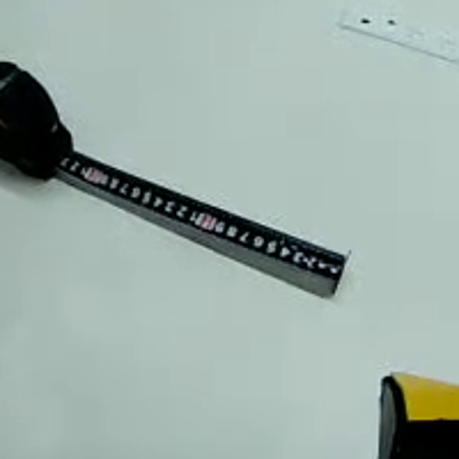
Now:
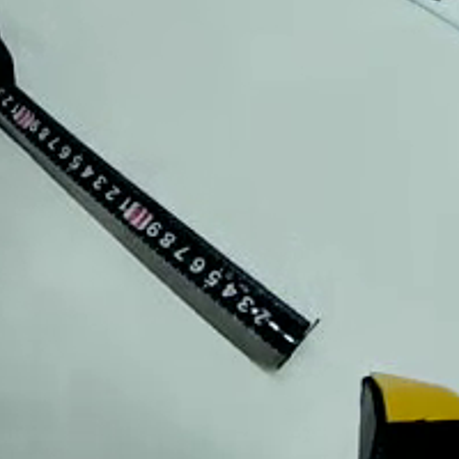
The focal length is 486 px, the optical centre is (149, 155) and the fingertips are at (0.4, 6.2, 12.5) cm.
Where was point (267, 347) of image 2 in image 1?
[320, 279]
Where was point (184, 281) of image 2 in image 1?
[252, 253]
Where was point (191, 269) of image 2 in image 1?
[254, 245]
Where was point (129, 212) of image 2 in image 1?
[198, 220]
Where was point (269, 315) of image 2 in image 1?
[316, 259]
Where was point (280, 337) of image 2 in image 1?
[327, 271]
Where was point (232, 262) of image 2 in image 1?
[282, 233]
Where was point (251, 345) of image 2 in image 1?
[306, 280]
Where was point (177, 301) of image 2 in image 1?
[249, 270]
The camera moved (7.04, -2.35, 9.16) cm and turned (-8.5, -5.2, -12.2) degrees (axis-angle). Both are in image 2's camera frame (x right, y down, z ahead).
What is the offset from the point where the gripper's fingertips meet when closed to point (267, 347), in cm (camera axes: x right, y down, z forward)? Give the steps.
Match in image 1: (320, 279)
Lens distortion: significant, but it mostly cancels in the depth
Corrected for the turn = (320, 279) rotated by (8.5, 5.2, 12.2) degrees = (342, 246)
Disparity in y = 246 - 347 = -101 px
Pixels from centre = 246 - 155 = 91 px
Depth = (focal length * move down - pixels from centre * move ahead) / disparity = (486 * (-2.35) - 91 * 9.16) / (-101) = (-1142.1 - 833.56) / (-101) = -1975.66 / (-101) = 19.6 cm
Right of the camera: about 5.1 cm
Down from the camera: about 8.3 cm
Offset = (right, down, depth) - fingertips = (5.1, 8.3, 19.6) - (0.4, 6.2, 12.5) = (4.7, 2.1, 7.1) cm
Would closing now pinch that exact spot? no
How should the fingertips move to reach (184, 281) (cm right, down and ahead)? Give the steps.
Match in image 1: (252, 253)
Lens distortion: small
Corrected for the turn = (252, 253) rotated by (8.5, 5.2, 12.2) degrees = (280, 205)
Disparity in x = 280 - 184 = 96 px
Pixels from centre = 280 - 149 = 131 px
Depth = (focal length * move right - pixels from centre * move ahead) / disparity = (486 * 7.04 - 131 * 9.16) / 96 = (3421.44 - 1199.96) / 96 = 2221.48 / 96 = 23.1 cm
Right of the camera = (x - centre x) * depth / focal length = (184 - 149) * 23.1 / 486 = 1.7 cm
Down from the camera = (y - centre y) * depth / focal length = (281 - 155) * 23.1 / 486 = 6.0 cm
Offset = (right, down, depth) - fingertips = (1.7, 6.0, 23.1) - (0.4, 6.2, 12.5) = (1.3, -0.2, 10.6) cm
Would closing now pinch that exact spot? no
